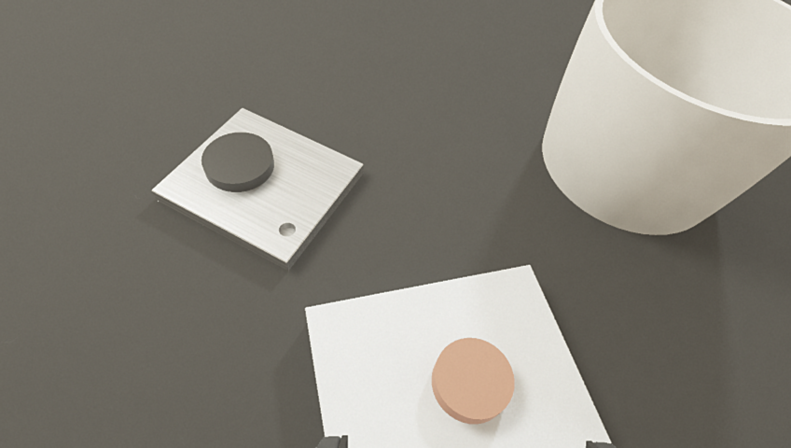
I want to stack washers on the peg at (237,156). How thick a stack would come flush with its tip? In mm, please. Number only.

7

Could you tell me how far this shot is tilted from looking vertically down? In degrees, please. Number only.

34

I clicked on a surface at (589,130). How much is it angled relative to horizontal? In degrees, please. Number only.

87

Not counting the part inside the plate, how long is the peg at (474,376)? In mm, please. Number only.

9

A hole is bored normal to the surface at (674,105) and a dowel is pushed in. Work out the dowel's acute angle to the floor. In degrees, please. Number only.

0

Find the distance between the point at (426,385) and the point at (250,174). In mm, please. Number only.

140

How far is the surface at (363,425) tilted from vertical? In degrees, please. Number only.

90

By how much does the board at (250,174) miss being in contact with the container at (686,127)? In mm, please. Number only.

112

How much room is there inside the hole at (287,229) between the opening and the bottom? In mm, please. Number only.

5

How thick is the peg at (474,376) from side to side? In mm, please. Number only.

32

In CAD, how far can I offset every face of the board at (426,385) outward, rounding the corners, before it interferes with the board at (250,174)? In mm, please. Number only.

29

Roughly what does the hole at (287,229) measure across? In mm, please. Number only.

9

